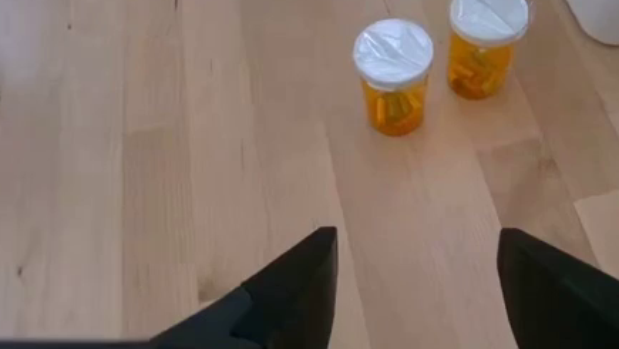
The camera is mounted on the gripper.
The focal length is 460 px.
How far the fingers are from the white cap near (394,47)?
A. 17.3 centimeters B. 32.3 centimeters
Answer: A. 17.3 centimeters
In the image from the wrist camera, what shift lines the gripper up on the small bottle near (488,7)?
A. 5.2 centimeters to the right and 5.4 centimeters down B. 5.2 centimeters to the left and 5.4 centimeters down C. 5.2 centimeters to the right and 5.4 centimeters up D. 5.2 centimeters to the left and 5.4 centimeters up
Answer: C. 5.2 centimeters to the right and 5.4 centimeters up
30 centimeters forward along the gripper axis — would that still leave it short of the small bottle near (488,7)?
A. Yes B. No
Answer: B. No
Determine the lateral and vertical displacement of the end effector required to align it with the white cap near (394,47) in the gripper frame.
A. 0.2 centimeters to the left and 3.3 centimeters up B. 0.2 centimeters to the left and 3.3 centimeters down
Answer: A. 0.2 centimeters to the left and 3.3 centimeters up
